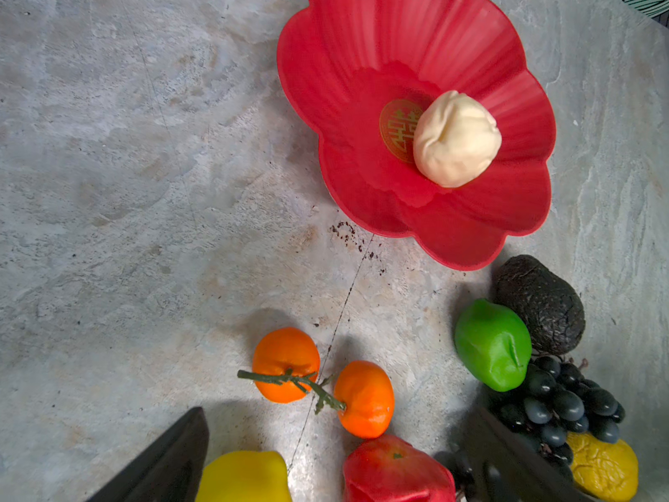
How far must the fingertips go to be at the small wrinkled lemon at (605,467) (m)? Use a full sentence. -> Measured at the fingertips, my distance to the small wrinkled lemon at (605,467) is 0.277 metres.
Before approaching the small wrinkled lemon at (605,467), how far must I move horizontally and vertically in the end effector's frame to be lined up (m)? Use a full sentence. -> The alignment correction needed for the small wrinkled lemon at (605,467) in gripper coordinates is 0.220 metres right and 0.155 metres down.
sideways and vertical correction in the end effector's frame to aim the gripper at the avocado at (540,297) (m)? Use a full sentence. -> To line the gripper up with the avocado at (540,297) in its own frame, it should move 0.169 metres right and 0.041 metres down.
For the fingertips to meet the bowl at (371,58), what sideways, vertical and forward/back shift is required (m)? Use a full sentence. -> Getting the fingertips onto the bowl at (371,58) requires moving 0.036 metres right, 0.125 metres up and 0.245 metres forward.
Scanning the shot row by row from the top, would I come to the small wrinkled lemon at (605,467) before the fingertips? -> No.
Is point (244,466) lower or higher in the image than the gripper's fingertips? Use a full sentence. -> Point (244,466) is lower in the image.
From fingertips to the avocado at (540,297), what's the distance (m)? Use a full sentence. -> From the end effector fingertips to the avocado at (540,297) it is 0.216 metres.
